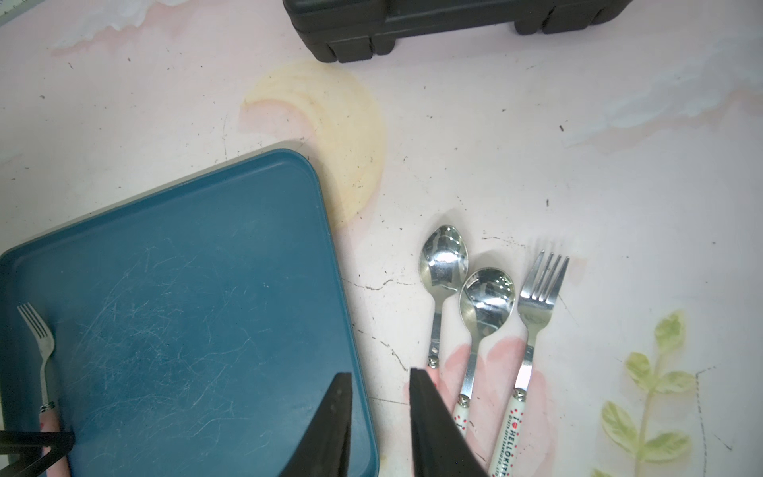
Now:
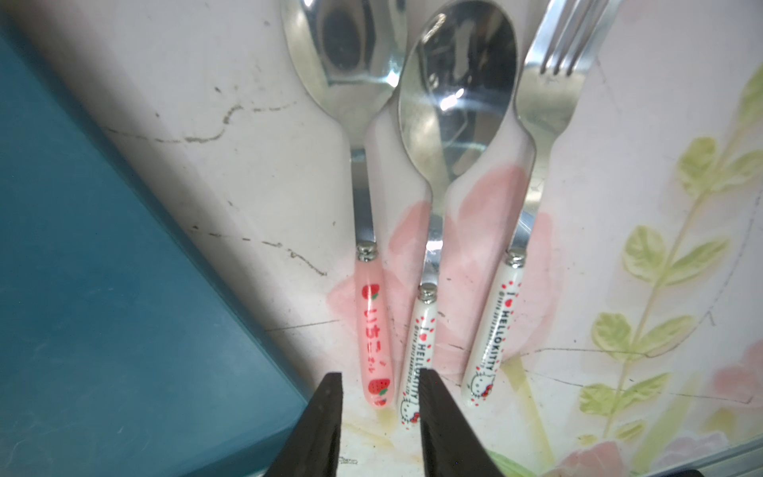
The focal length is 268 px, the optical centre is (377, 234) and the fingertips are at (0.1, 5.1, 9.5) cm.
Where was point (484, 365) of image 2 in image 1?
[498, 473]
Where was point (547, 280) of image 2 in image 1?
[546, 422]
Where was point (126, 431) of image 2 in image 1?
[265, 436]
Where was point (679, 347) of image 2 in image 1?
out of view
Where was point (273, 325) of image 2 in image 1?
[370, 394]
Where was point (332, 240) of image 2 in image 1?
[415, 351]
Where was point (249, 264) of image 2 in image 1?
[370, 351]
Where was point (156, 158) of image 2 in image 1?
[351, 291]
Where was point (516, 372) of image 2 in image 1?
out of view
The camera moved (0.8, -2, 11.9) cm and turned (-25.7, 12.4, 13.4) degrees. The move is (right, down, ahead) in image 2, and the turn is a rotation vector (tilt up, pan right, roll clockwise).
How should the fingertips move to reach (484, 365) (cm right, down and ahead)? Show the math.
Same point in image 1: (498, 473)
Lens distortion: small, but non-square pixels can throw off triangulation
Depth ≈ 13.0 cm
Right of the camera ≈ 5.2 cm
Down from the camera ≈ 6.0 cm
Offset = (right, down, depth) − fingertips = (5.2, 6.0, 13.0) − (0.1, 5.1, 9.5) = (5.1, 0.9, 3.5) cm
Between the fingers? no
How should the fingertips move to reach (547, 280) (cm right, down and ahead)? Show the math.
Same point in image 1: (546, 422)
Lens distortion: small
With the camera's turn undone = (546, 422) rotated by (25.7, -12.4, -13.4) degrees = (473, 243)
Disparity in x = 473 − 547 = -74 px
Pixels from centre = 473 − 377 = 96 px
Depth = (focal length × move right − pixels from centre × move ahead) ÷ disparity = (268 × 0.8 − 96 × 11.9) ÷ (-74) = (214.4 − 1142.4) ÷ (-74) = -928 ÷ (-74) = 12.5 cm
Right of the camera = (x − centre x) × depth ÷ focal length = (547 − 377) × 12.5 ÷ 268 = 7.9 cm
Down from the camera = (y − centre y) × depth ÷ focal length = (280 − 234) × 12.5 ÷ 268 = 2.1 cm
Offset = (right, down, depth) − fingertips = (7.9, 2.1, 12.5) − (0.1, 5.1, 9.5) = (7.8, -3.0, 3.0) cm
Between the fingers? no
